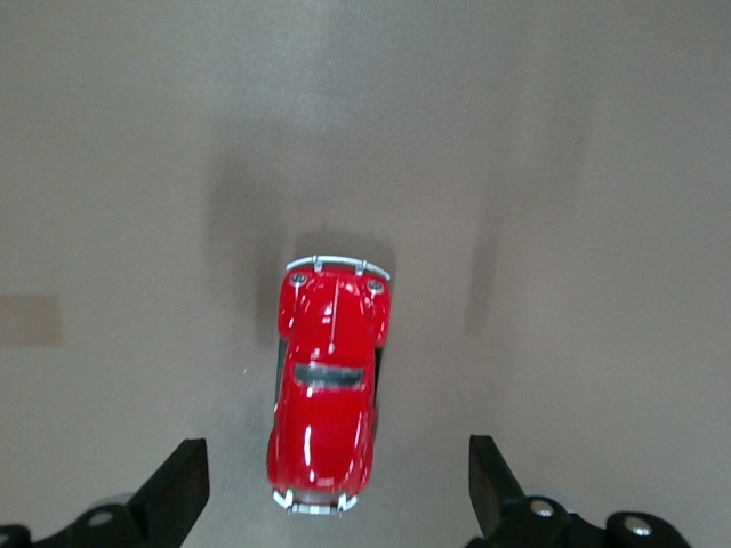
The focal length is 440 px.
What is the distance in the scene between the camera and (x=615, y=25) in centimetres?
18.4

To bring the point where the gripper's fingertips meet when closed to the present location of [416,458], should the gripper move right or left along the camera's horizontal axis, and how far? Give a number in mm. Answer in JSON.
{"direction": "right", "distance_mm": 33}

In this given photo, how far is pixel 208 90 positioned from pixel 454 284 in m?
0.13

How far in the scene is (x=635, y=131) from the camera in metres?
0.19

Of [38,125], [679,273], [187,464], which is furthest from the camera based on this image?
[679,273]

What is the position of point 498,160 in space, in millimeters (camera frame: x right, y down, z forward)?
(56, -51, 190)

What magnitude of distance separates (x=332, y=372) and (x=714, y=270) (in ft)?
0.60

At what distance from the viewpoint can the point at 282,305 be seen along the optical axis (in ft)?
0.57

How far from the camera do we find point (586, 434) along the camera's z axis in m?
0.21

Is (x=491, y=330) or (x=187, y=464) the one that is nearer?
(x=187, y=464)

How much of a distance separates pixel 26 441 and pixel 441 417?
0.616ft

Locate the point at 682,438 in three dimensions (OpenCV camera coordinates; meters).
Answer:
(0.156, 0.080, 0.219)

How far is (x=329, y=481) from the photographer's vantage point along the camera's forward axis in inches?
6.73

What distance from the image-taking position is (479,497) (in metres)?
0.14

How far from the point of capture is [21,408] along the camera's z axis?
19.4cm

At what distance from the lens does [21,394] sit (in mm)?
193

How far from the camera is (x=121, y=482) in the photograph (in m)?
0.20

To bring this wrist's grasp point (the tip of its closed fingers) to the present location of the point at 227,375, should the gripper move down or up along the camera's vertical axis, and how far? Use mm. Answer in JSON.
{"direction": "up", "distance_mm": 19}

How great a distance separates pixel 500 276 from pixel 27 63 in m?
0.21

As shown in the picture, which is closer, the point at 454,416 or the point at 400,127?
the point at 400,127

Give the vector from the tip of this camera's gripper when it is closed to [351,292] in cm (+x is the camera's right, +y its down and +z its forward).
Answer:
(0.4, -5.7, 0.4)

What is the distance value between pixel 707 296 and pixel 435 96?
0.16 m

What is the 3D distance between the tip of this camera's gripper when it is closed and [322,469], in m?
0.01

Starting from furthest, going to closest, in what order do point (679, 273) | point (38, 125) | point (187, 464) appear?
point (679, 273) → point (38, 125) → point (187, 464)

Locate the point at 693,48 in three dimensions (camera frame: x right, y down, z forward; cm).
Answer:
(13.8, -9.8, 18.7)

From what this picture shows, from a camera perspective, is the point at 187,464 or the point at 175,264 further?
the point at 175,264

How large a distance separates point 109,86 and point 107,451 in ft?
0.52
